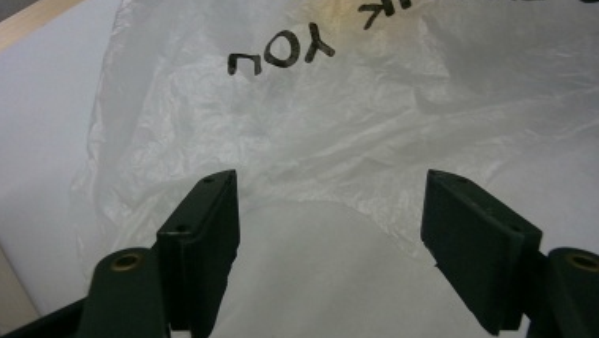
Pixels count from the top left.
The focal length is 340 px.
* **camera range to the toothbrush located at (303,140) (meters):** Not in frame
